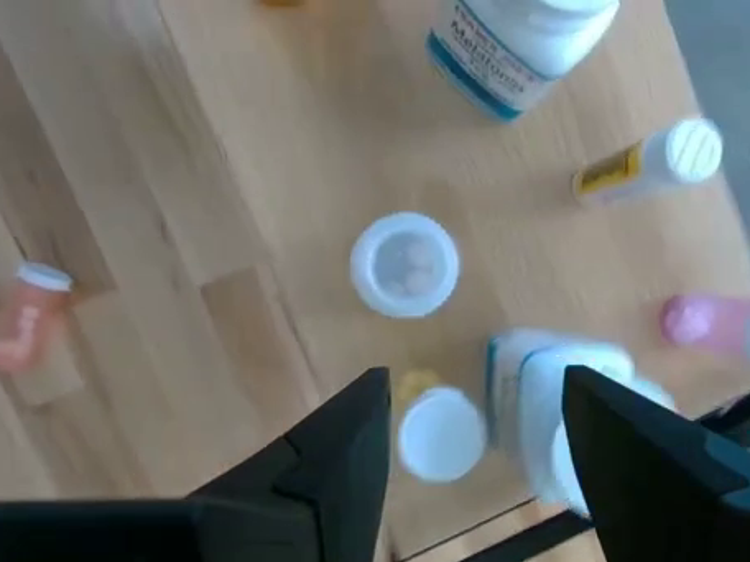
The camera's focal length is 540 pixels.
Moving the white bottle at 507,43 over to the orange bottle at 27,319 requires a horizontal shift in the frame to the left.
In this photo, the way the orange bottle at 27,319 must go, left or right, to reach the white cap at 403,253 is right.
The way the white bottle at 507,43 must go, vertically in the frame, to land at the orange bottle at 27,319 is down.
Against the orange bottle at 27,319, in depth from the camera, the white cap at 403,253 is closer.
Vertical direction in the photo, the white cap at 403,253 to the white bottle at 507,43: up.
